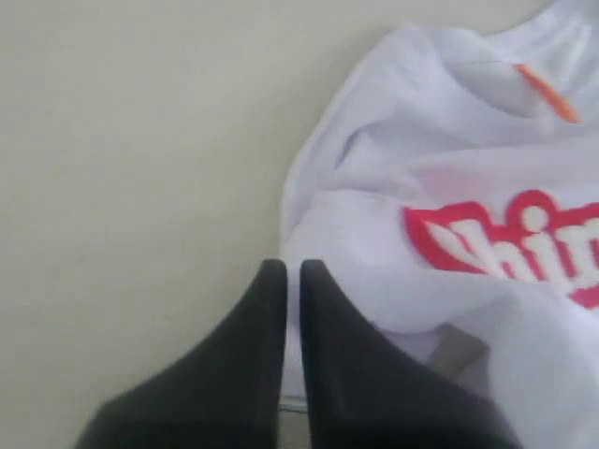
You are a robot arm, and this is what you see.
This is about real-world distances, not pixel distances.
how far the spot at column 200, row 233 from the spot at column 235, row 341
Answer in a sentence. The distance separating the spot at column 200, row 233 and the spot at column 235, row 341 is roughly 206 millimeters.
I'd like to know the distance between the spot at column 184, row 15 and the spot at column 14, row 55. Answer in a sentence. Between the spot at column 184, row 15 and the spot at column 14, row 55, the distance is 103 millimeters.
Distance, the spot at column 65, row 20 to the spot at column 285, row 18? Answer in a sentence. A straight line from the spot at column 65, row 20 to the spot at column 285, row 18 would be 135 millimeters long.
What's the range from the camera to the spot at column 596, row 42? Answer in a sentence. The estimated depth of the spot at column 596, row 42 from the camera is 326 millimeters.
